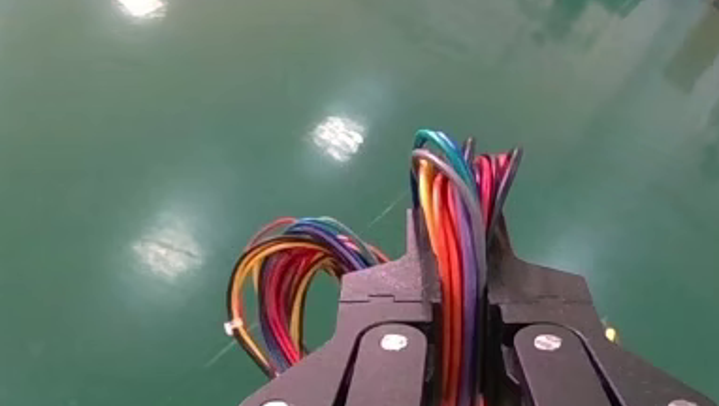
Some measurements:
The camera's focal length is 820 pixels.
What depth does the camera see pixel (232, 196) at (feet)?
6 feet.
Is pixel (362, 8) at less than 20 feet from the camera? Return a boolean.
True
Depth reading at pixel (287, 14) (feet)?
9 feet.
